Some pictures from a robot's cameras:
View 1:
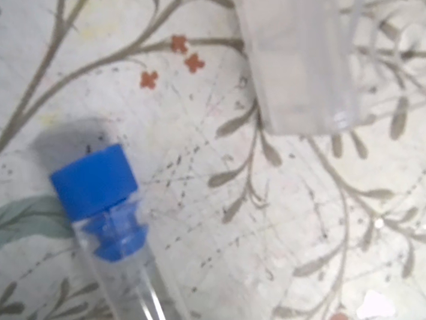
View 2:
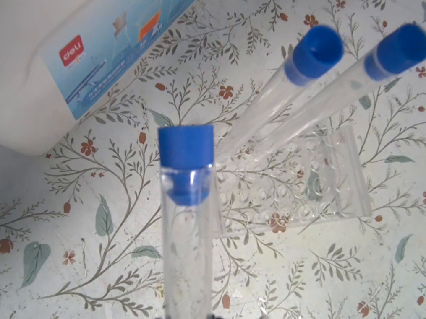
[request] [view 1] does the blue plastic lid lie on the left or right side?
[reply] left
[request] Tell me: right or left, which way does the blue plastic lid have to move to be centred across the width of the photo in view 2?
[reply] left
